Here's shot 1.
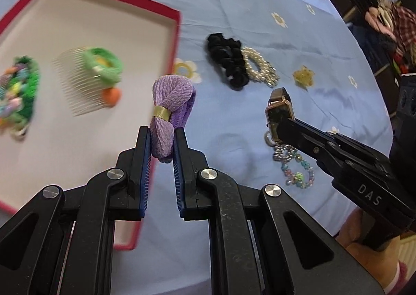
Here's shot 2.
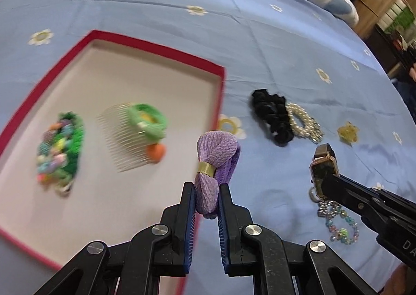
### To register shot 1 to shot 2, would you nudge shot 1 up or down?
down

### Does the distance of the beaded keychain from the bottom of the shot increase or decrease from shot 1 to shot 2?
decrease

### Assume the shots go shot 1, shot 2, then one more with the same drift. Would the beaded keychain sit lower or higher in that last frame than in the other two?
lower

